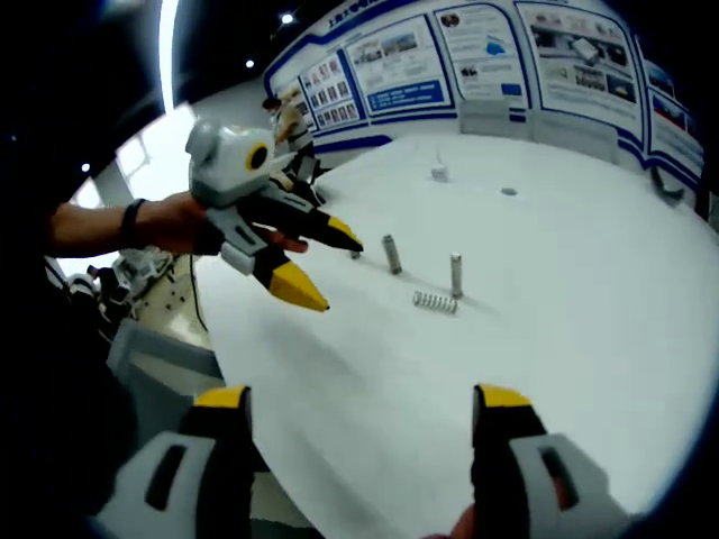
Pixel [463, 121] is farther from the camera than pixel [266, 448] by 1304mm.
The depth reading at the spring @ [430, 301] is 263mm.
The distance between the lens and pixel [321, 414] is 201mm.
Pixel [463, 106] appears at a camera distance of 1427mm.
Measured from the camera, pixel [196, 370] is 274mm away.
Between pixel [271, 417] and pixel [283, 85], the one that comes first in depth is pixel [271, 417].
